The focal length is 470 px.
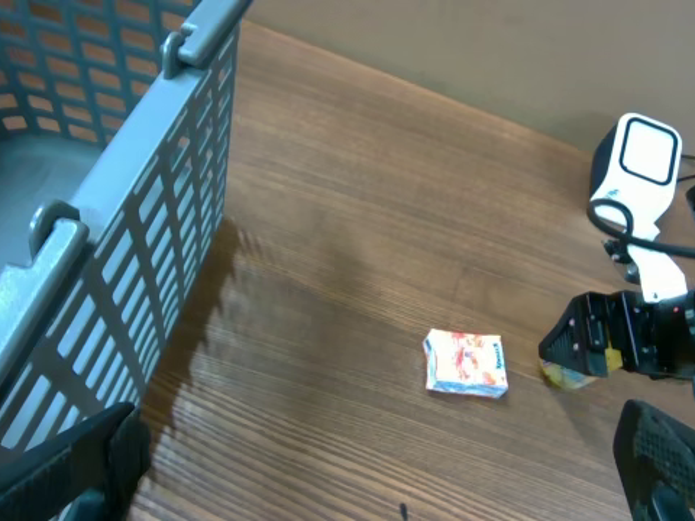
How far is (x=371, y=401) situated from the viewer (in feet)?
1.368

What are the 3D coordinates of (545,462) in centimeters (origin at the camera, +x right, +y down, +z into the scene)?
(17.9, 18.3, 41.0)

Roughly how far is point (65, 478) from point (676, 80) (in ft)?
2.359

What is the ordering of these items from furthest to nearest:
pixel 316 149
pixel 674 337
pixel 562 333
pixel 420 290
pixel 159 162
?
1. pixel 316 149
2. pixel 420 290
3. pixel 562 333
4. pixel 674 337
5. pixel 159 162

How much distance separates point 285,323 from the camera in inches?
17.53

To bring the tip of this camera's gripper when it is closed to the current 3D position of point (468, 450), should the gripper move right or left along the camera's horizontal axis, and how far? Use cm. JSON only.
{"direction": "right", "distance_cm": 10.1}

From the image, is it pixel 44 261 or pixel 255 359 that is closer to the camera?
pixel 44 261

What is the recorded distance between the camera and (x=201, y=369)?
1.348 feet

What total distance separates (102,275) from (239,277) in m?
0.253

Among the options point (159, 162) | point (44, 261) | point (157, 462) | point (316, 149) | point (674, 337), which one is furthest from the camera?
point (316, 149)

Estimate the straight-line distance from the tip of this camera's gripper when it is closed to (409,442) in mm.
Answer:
335

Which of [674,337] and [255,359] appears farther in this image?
[255,359]

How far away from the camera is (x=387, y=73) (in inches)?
27.10

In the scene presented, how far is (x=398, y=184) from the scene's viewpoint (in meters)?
0.564

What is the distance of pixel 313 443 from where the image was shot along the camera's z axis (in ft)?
1.285

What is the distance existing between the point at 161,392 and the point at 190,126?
232 mm

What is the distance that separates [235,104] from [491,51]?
0.345m

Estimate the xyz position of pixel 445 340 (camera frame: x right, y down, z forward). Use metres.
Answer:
(0.089, 0.073, 0.424)

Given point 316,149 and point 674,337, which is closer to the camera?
point 674,337

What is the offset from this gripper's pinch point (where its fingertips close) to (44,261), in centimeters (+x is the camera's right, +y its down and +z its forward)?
(-9.5, -3.4, 4.8)

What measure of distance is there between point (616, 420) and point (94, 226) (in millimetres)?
478

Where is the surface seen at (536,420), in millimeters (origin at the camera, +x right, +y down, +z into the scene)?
(178, 151, 429)

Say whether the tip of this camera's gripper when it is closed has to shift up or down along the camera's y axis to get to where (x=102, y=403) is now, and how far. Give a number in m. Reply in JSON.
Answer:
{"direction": "down", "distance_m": 0.043}

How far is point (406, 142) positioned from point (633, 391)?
0.390 meters

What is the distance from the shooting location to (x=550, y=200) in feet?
1.946

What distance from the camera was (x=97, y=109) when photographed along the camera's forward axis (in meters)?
0.436

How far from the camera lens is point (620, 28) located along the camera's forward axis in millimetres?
542
